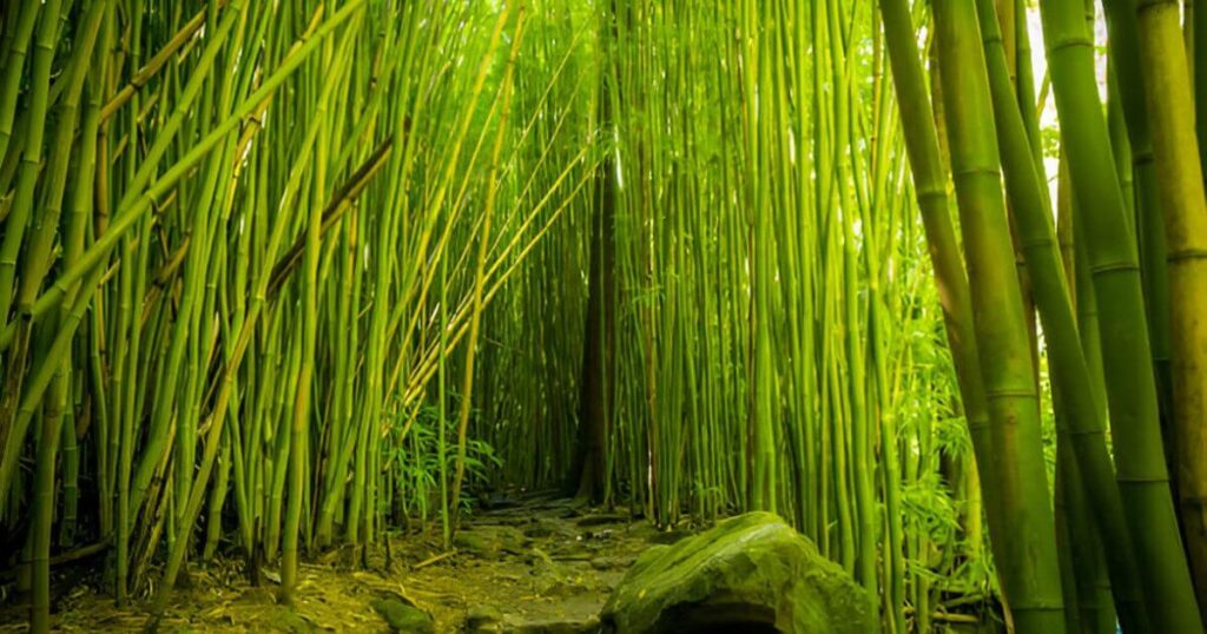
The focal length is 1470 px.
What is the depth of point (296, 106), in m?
4.232
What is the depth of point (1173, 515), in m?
2.345
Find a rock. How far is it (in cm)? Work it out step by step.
Pixel: (556, 627)
Edge pixels: (503, 631), (599, 626)
Size in the image = sqrt((599 - 503)^2 + (631 - 626)^2) = 96 px
Real size ≈ 29.9 cm
Depth = focal length * real size / size in the image = 1470 * 29.9 / 96 = 457.8 cm
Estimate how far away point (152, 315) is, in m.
3.806
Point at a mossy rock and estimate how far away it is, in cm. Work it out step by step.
Pixel: (738, 585)
Edge pixels: (617, 587), (856, 585)
Size in the image = sqrt((856 - 617)^2 + (587 - 585)^2) = 239 px
Real size ≈ 63.7 cm
Depth = focal length * real size / size in the image = 1470 * 63.7 / 239 = 391.8 cm
